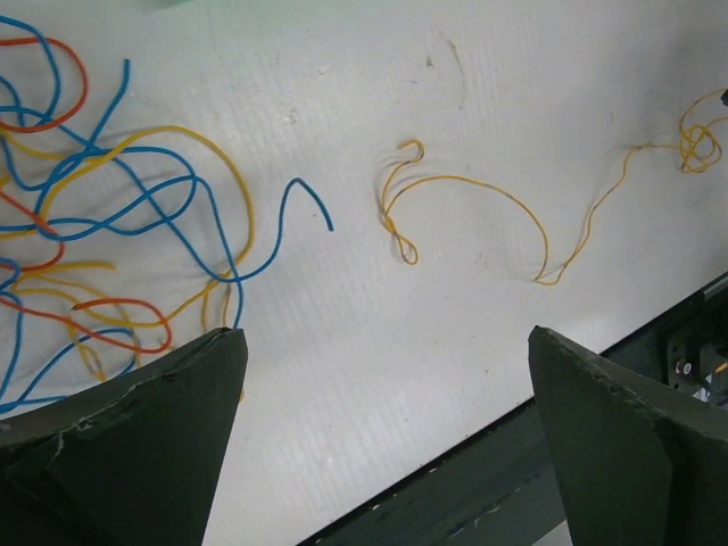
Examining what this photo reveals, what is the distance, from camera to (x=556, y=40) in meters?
0.28

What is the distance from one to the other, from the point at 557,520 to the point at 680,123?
0.33 metres

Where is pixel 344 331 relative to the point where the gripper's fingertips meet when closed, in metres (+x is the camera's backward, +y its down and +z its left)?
(-0.123, 0.012, 0.016)

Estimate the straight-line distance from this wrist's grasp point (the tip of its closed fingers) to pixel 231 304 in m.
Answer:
0.12

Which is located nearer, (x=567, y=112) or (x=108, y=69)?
(x=108, y=69)

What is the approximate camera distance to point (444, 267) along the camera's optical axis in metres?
0.29

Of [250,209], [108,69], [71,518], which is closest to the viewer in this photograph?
[71,518]

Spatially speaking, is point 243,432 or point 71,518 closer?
point 71,518

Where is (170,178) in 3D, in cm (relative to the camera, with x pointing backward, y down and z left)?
(-21.8, -4.1, 8.4)

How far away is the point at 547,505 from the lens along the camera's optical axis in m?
0.39

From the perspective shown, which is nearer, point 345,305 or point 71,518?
point 71,518

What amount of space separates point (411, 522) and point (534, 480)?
0.11 meters

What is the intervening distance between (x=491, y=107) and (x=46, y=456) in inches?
10.43

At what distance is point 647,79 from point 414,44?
0.18 metres

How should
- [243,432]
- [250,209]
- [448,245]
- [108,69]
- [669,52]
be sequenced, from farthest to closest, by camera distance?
[669,52] → [448,245] → [243,432] → [250,209] → [108,69]

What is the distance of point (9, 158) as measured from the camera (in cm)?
19.4

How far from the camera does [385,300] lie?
0.912 feet

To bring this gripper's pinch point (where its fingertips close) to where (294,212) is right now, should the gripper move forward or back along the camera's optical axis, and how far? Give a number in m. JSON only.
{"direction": "forward", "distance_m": 0.095}

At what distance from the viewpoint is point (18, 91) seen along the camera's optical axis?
7.48 inches

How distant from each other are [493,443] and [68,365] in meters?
0.27

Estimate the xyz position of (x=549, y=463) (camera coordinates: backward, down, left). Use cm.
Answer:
(-37.9, 15.0, -14.6)

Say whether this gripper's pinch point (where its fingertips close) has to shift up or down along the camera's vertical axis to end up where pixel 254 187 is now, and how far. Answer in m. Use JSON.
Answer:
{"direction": "up", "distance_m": 0.060}

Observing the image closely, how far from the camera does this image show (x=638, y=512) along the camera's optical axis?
8.0 cm

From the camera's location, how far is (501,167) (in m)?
0.29

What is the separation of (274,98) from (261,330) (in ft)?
0.37

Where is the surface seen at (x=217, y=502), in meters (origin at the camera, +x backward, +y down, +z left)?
(-0.267, 0.123, 0.079)

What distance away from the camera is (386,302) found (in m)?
0.28
